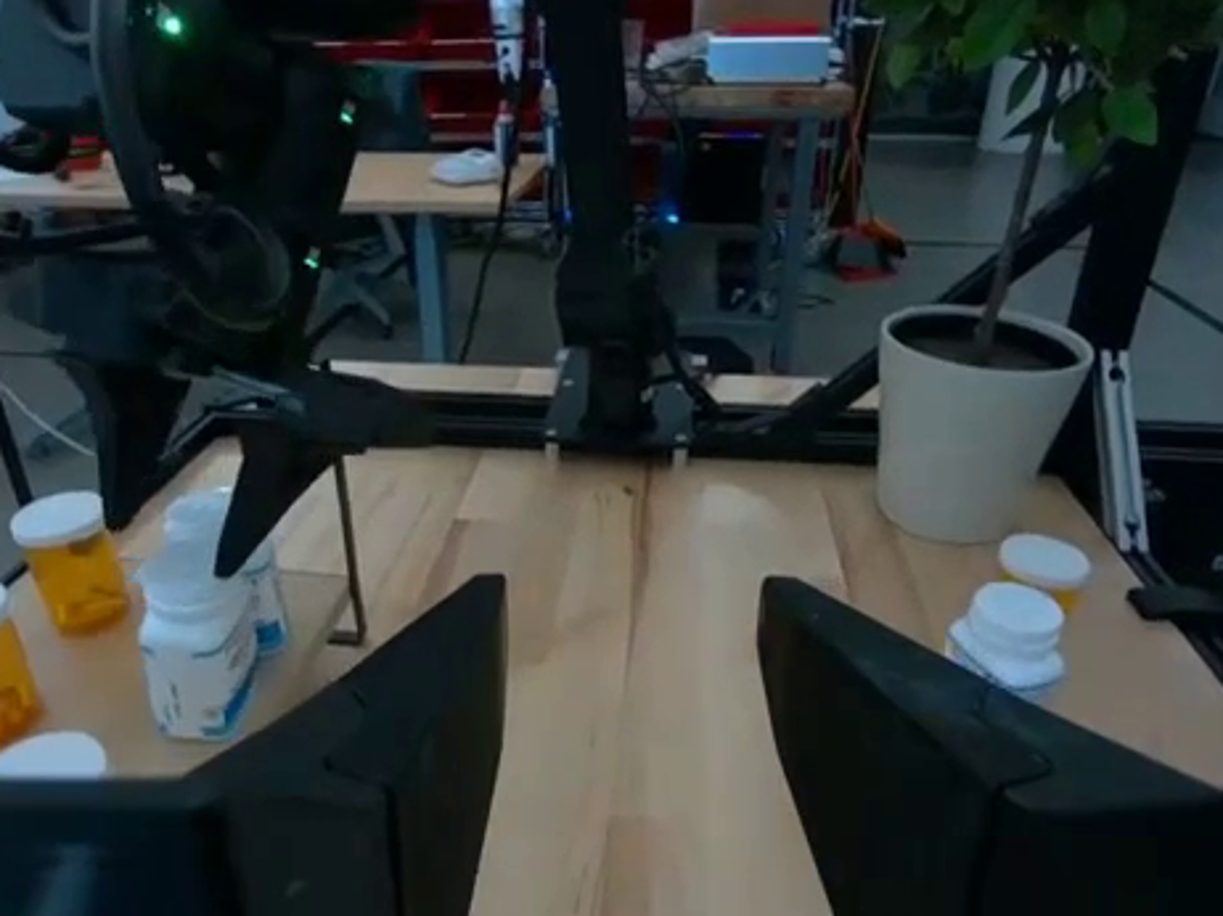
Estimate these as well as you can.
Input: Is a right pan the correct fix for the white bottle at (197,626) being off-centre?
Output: no
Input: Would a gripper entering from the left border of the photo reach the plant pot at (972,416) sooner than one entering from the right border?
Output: no
